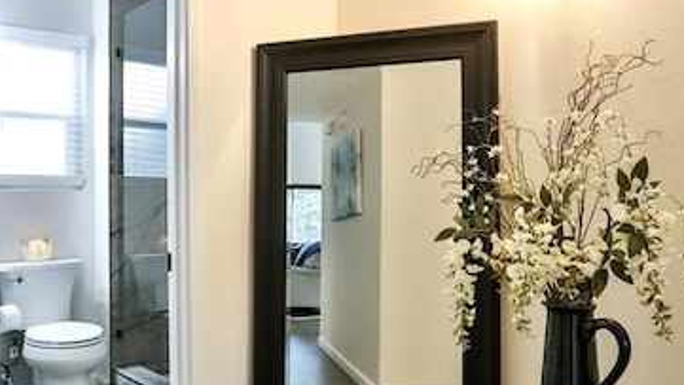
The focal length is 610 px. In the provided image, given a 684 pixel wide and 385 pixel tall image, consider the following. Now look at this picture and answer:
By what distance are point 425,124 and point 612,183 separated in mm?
624

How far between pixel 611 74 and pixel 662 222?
1.76ft

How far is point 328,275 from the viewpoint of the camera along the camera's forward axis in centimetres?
216

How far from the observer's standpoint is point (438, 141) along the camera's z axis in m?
2.06

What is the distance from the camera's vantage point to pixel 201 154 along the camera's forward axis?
2.00 meters

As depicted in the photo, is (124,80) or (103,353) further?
(124,80)

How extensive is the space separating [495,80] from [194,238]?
3.52ft

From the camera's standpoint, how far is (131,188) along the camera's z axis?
3.48 metres

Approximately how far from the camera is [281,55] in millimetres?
2165

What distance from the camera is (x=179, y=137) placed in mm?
1972

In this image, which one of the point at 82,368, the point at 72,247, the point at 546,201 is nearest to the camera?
the point at 546,201

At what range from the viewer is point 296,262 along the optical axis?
2151 millimetres

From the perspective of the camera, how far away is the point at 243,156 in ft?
7.03

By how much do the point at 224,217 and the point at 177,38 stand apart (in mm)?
615

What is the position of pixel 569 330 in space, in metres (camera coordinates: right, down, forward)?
(0.50, 0.31, 1.42)

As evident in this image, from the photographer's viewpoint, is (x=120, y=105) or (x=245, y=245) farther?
(x=120, y=105)

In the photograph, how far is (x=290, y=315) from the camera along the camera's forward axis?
215cm

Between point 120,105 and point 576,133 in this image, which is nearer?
point 576,133

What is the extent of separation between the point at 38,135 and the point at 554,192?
2951 millimetres

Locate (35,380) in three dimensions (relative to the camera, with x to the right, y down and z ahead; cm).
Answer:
(-171, 105, 324)

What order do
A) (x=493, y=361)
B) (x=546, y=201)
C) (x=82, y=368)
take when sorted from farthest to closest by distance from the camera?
(x=82, y=368) > (x=493, y=361) > (x=546, y=201)

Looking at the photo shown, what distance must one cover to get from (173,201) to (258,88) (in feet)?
1.68

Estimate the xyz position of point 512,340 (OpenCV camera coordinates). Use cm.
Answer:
(51, 45, 195)
